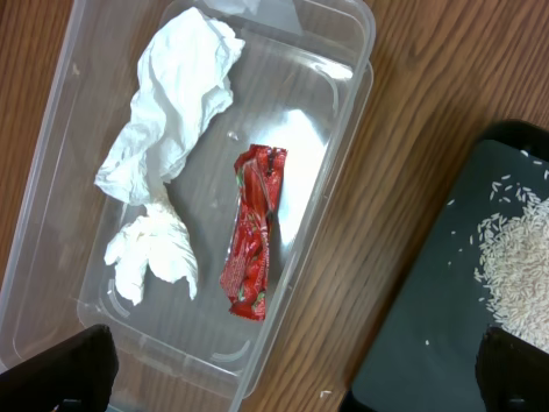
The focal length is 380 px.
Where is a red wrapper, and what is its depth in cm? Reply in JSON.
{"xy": [259, 163], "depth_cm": 30.7}
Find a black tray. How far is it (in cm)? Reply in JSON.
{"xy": [415, 382], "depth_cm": 32.0}
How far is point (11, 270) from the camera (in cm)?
25.9
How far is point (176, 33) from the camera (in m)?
0.29
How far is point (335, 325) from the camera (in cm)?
33.2
